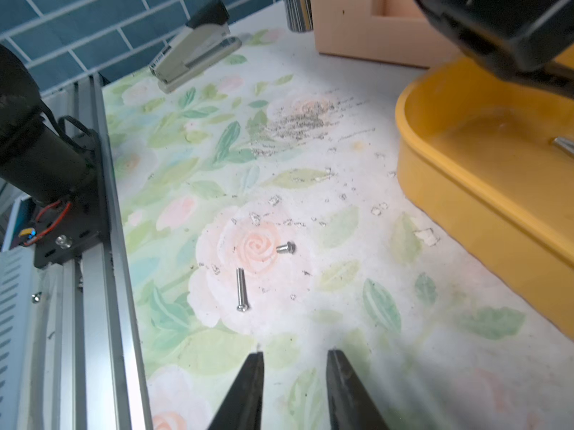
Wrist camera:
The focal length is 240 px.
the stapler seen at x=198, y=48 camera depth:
390 millimeters
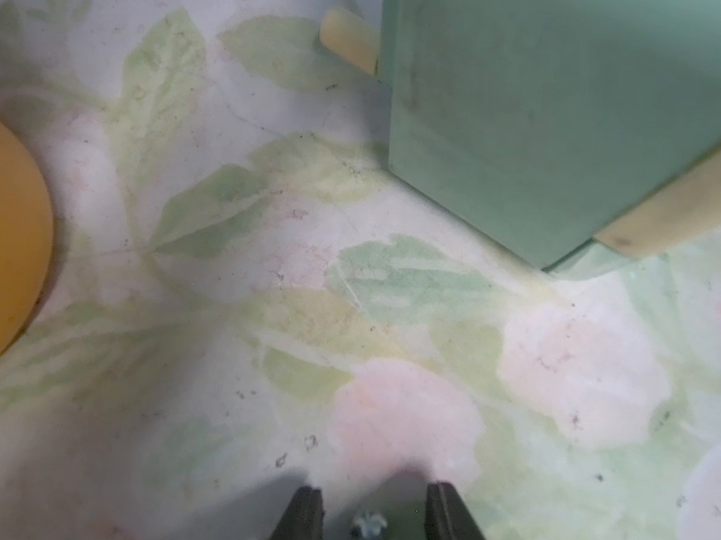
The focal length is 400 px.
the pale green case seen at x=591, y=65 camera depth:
51 millimeters
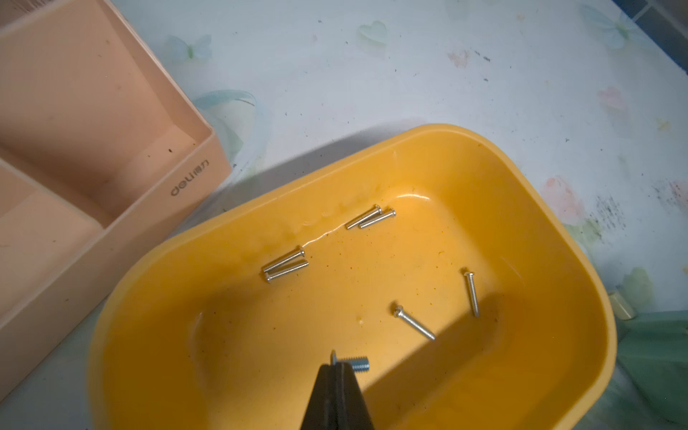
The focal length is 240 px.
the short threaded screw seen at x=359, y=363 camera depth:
167 millimeters
